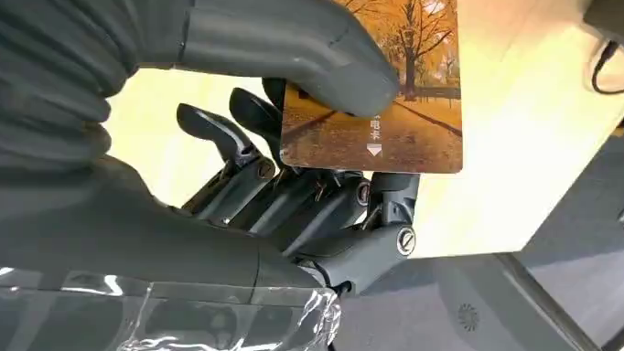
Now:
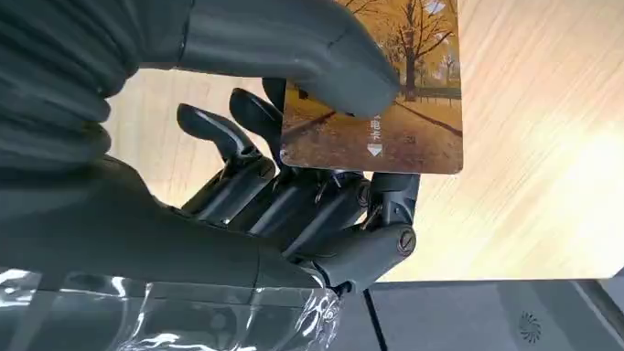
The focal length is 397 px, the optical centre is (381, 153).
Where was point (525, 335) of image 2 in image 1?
[465, 325]
